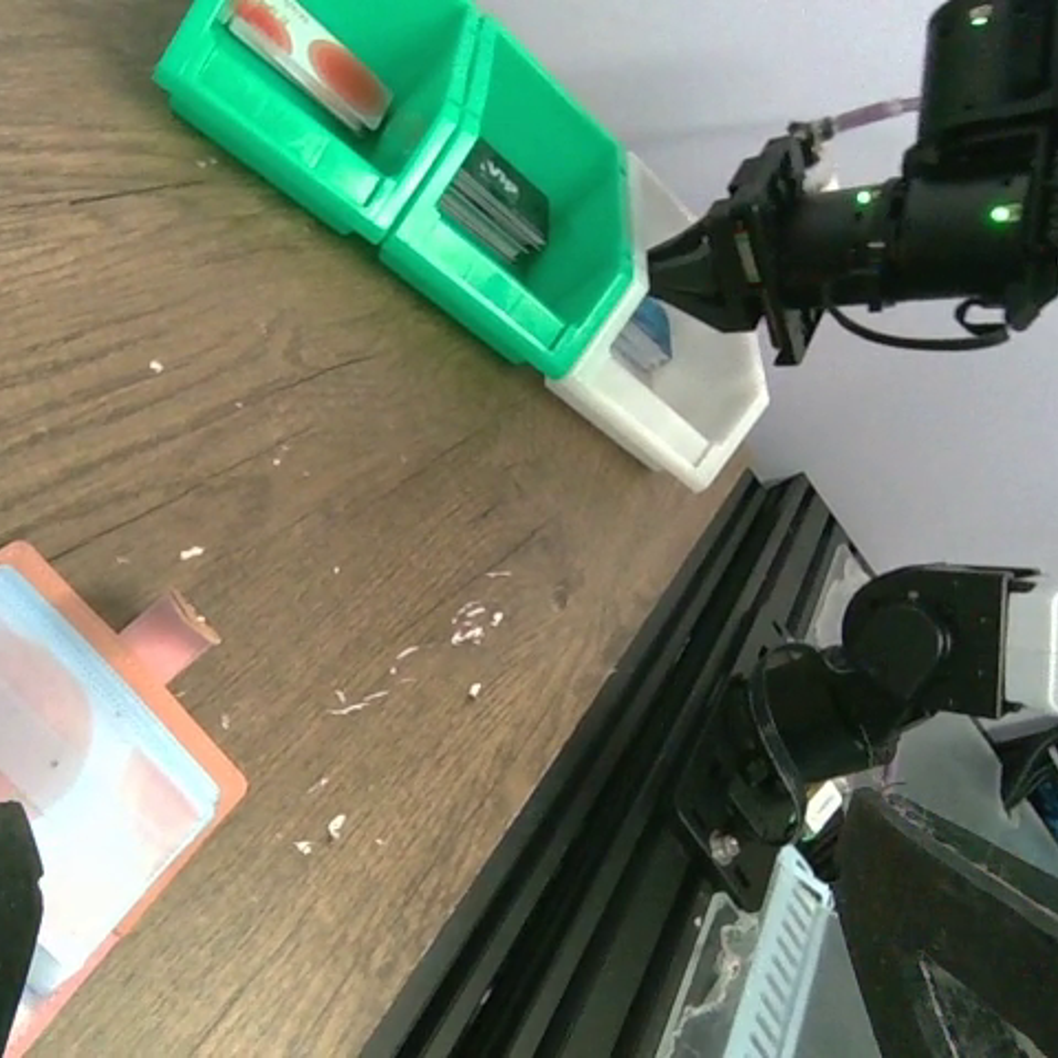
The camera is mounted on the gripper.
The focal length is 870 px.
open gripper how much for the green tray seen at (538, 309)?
around 11.3 cm
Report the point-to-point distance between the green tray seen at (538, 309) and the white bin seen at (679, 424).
around 11.1 cm
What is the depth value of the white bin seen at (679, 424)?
around 49.4 cm
